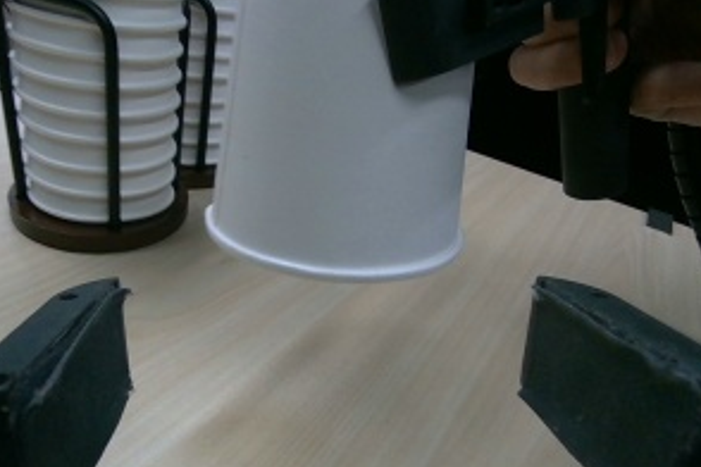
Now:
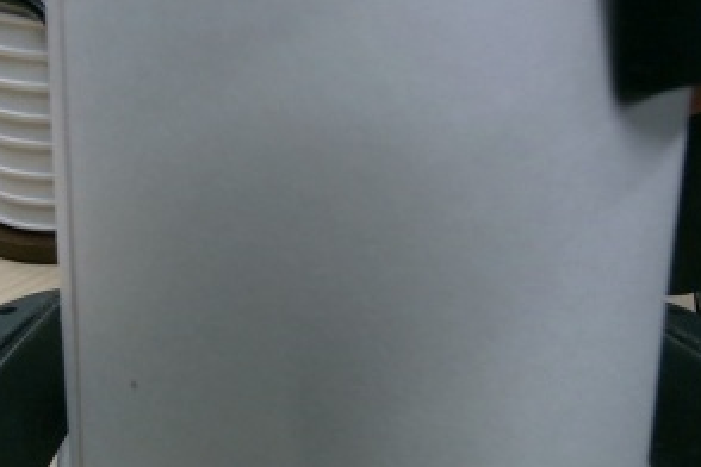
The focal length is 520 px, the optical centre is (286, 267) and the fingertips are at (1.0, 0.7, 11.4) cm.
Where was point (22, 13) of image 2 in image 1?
[79, 15]
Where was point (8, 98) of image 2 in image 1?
[59, 95]
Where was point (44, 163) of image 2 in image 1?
[91, 157]
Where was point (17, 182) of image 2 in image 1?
[65, 174]
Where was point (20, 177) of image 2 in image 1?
[67, 170]
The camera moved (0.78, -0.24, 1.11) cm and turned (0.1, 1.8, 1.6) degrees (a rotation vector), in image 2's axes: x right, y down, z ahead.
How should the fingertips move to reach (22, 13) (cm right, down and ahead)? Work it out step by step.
Same point in image 1: (79, 15)
Lens distortion: small
Corrected for the turn = (79, 15) rotated by (-0.1, -1.8, -1.6) degrees = (53, 19)
Shift in x = 53 - 22 = 31 px
Pixels from centre = 53 - 286 = -233 px
Depth = (focal length * move right - pixels from centre * move ahead) / shift = (520 * 0.78 - (-233) * 1.11) / 31 = (405.6 - (-258.63)) / 31 = 664.23 / 31 = 21.4 cm
Right of the camera = (x - centre x) * depth / focal length = (22 - 286) * 21.4 / 520 = -10.9 cm
Down from the camera = (y - centre y) * depth / focal length = (13 - 267) * 21.4 / 520 = -10.5 cm
Offset = (right, down, depth) - fingertips = (-10.9, -10.5, 21.4) - (1.0, 0.7, 11.4) = (-11.9, -11.2, 10.0) cm
Between the fingers? no
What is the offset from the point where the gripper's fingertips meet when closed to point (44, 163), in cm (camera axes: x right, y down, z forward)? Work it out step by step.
Same point in image 1: (91, 157)
Lens distortion: small
Corrected for the turn = (91, 157) rotated by (-0.1, -1.8, -1.6) degrees = (69, 162)
Shift in x = 69 - 44 = 25 px
Pixels from centre = 69 - 286 = -217 px
Depth = (focal length * move right - pixels from centre * move ahead) / shift = (520 * 0.78 - (-217) * 1.11) / 25 = (405.6 - (-240.87)) / 25 = 646.47 / 25 = 25.9 cm
Right of the camera = (x - centre x) * depth / focal length = (44 - 286) * 25.9 / 520 = -12.1 cm
Down from the camera = (y - centre y) * depth / focal length = (163 - 267) * 25.9 / 520 = -5.2 cm
Offset = (right, down, depth) - fingertips = (-12.1, -5.2, 25.9) - (1.0, 0.7, 11.4) = (-13.1, -5.9, 14.5) cm
Between the fingers? no
